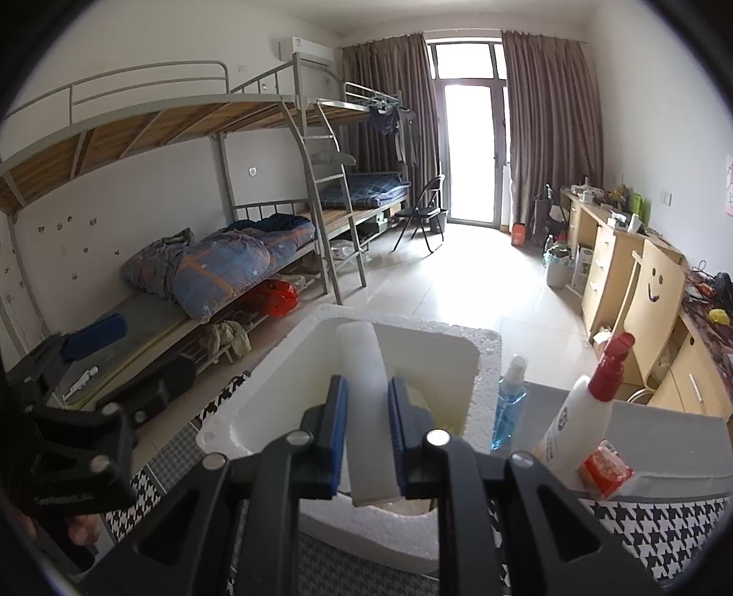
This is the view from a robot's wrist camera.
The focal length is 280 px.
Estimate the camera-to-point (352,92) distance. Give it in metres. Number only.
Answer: 1.899
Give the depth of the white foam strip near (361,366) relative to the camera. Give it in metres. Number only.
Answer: 0.127
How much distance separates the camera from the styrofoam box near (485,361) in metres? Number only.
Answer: 0.184
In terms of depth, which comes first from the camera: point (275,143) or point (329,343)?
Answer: point (329,343)
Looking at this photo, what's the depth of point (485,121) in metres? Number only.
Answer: 2.537
